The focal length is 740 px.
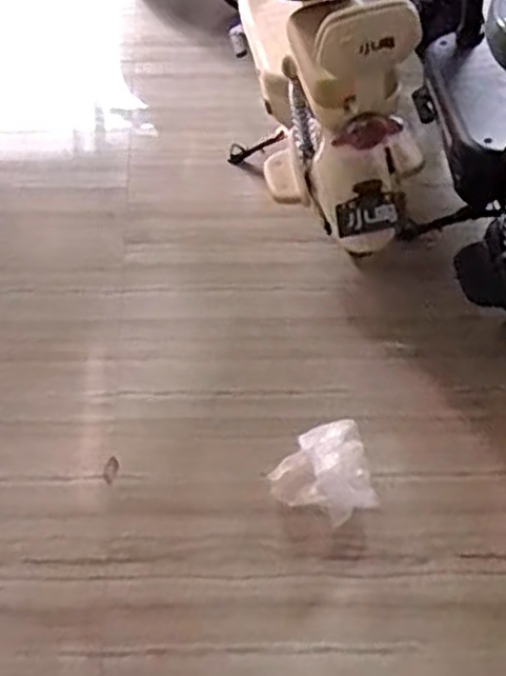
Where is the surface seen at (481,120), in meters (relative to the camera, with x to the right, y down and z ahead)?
(0.535, -0.513, 1.757)

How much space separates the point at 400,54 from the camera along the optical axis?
1.223 m

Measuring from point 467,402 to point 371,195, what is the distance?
0.484m

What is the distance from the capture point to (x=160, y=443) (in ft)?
4.993

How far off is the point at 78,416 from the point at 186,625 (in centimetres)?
46.4

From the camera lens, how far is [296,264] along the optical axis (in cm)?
177.5

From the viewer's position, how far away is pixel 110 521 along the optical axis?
4.684 ft

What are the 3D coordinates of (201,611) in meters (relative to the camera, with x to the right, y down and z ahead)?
(-0.093, 0.473, 1.355)

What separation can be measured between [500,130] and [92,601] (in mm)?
1273

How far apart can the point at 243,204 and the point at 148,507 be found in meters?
0.754

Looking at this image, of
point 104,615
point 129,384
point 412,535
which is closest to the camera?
point 104,615

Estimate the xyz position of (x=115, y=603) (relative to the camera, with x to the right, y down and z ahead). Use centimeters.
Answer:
(-24.4, 46.3, 134.5)

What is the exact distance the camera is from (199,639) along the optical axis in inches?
52.17

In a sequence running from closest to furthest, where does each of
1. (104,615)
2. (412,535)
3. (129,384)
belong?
(104,615) < (412,535) < (129,384)

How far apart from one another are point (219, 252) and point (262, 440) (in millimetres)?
492

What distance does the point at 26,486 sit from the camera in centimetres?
143.0

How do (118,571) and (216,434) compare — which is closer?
(118,571)

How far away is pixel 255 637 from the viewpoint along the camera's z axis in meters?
1.334

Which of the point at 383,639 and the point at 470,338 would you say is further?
the point at 470,338

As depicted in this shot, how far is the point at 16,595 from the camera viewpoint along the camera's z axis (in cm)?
132.2

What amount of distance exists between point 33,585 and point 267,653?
16.57 inches

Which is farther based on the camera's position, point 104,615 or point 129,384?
point 129,384

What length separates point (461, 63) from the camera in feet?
6.135
